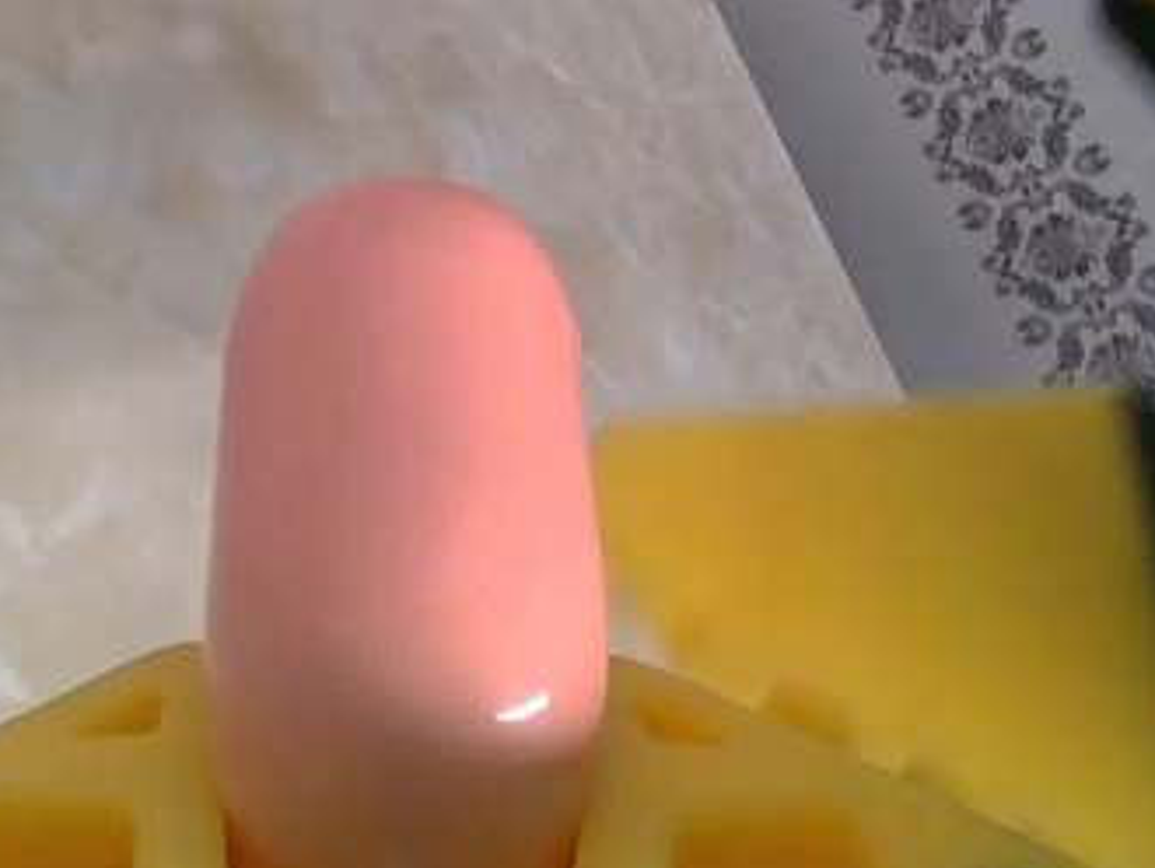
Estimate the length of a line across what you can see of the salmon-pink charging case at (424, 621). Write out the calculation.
Physical size ≈ 2.0 cm
Edges: (208, 621), (603, 621)
Size in pixels = 603 - 208 = 395 px
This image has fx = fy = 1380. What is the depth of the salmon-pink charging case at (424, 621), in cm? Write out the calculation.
Depth = focal length * physical size / size in pixels = 1380 * 2.0 / 395 = 7.0 cm
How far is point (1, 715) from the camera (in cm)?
22.7
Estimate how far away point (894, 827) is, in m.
0.068
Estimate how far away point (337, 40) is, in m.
0.391
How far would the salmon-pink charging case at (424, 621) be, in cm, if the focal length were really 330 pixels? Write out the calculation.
Depth = focal length * physical size / size in pixels = 330 * 2.0 / 395 = 1.7 cm
